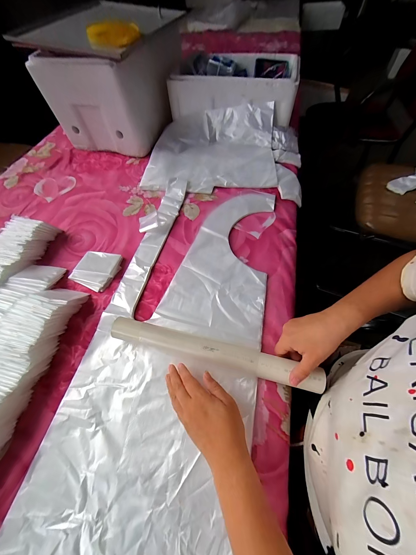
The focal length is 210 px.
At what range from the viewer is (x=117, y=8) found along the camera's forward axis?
2.130 feet

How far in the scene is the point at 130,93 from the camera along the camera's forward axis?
0.58m

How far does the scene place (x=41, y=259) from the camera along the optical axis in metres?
0.50

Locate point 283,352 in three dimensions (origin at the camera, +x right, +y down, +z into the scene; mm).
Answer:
(124, 123, 348)

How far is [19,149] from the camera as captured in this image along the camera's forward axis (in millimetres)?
1134

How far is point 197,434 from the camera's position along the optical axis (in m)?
0.27

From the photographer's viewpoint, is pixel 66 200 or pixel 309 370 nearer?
pixel 309 370

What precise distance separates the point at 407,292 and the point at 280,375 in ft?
0.72

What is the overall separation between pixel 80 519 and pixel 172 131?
0.88 metres

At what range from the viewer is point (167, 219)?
0.53 m

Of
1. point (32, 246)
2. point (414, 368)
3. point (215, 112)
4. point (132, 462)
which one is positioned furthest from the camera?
point (215, 112)

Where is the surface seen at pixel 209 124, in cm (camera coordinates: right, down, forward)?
(0.5, -48.1, 66.4)

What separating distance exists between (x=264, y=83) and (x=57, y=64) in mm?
530

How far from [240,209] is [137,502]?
57.6cm

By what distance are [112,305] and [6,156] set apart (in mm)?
1289

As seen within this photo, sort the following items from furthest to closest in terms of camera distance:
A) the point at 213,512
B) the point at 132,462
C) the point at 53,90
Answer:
1. the point at 53,90
2. the point at 132,462
3. the point at 213,512

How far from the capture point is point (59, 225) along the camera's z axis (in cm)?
55.0

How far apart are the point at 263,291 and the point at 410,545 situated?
1.077 ft

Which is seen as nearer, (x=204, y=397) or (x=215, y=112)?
(x=204, y=397)

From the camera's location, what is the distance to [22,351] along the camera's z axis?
1.150 ft

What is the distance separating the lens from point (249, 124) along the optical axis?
645 mm

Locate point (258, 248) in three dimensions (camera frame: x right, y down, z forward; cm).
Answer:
(12.0, -6.9, 49.6)

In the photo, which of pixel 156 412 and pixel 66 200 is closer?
pixel 156 412
